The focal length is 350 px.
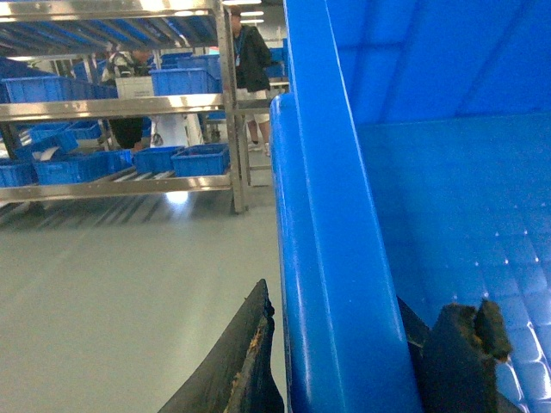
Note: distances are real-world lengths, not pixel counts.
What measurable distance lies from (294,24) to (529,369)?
9.10 inches

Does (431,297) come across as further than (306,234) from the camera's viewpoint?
Yes

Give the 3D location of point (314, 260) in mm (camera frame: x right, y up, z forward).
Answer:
(7, -11, 78)

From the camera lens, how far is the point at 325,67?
106mm

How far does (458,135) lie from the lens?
0.288 meters

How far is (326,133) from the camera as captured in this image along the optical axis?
0.302 feet

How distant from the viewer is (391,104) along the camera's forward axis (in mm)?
272

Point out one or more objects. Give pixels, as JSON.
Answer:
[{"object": "shelf", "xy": [121, 107]}]

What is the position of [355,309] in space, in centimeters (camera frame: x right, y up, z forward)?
(1.5, -2.0, 7.2)

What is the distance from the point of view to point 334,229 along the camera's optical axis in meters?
0.080

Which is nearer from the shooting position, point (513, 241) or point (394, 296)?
point (394, 296)

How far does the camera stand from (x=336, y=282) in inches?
2.95

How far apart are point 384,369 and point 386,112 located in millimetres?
252

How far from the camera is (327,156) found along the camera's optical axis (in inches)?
3.50

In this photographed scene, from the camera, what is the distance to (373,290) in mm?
73

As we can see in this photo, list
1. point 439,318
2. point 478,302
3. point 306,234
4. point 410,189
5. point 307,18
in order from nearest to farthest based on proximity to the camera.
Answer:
point 439,318 → point 306,234 → point 307,18 → point 478,302 → point 410,189

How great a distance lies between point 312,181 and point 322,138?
0.014 m

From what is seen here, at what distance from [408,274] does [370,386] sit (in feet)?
0.622
